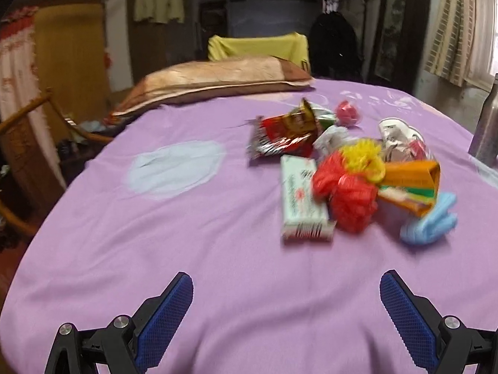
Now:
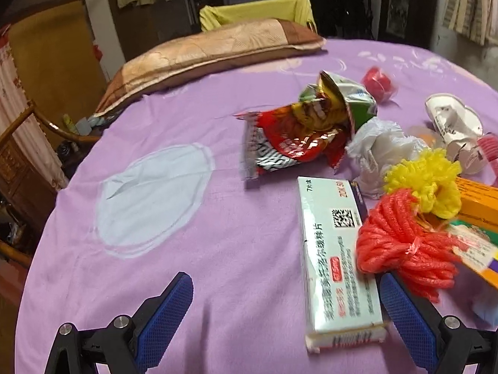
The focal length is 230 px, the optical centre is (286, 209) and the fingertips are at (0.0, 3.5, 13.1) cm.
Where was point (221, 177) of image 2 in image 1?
[231, 159]
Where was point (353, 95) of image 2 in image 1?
[323, 115]
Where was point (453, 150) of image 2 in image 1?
[389, 150]
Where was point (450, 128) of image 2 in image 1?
[392, 138]
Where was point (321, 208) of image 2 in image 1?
[294, 169]
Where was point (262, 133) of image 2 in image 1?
[264, 130]
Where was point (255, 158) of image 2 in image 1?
[257, 146]
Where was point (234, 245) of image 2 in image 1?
[238, 192]
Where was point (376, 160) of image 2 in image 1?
[332, 149]
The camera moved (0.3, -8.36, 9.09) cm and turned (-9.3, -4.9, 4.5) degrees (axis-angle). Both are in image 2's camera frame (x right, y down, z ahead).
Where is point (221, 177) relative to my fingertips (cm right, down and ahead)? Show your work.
Match in image 1: (231, 159)
Lens distortion: small
Without the rotation = (231, 159) rotated by (9.3, 4.9, -4.5) degrees = (244, 123)
Parallax in y = 123 - 177 = -54 px
Pixels from centre = 123 - 209 = -86 px
Depth = (focal length · move down - pixels from centre · move ahead) / parallax = (230 · (-8.36) - (-86) · 9.09) / (-54) = (-1922.8 - (-781.74)) / (-54) = -1141.06 / (-54) = 21.1 cm
Right of the camera ≈ -6.3 cm
Down from the camera ≈ -3.0 cm
From the fingertips = (right, down, depth) - fingertips = (-6.3, -3.0, 21.1) - (0.0, 3.5, 13.1) = (-6.3, -6.5, 8.0) cm
Between the fingers? no
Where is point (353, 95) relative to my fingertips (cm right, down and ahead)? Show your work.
Match in image 1: (323, 115)
Lens distortion: too large to triangulate
Depth ≈ 19.2 cm
Right of the camera ≈ 6.3 cm
Down from the camera ≈ -10.8 cm
From the fingertips = (right, down, depth) - fingertips = (6.3, -10.8, 19.2) - (0.0, 3.5, 13.1) = (6.3, -14.3, 6.1) cm
Between the fingers? no
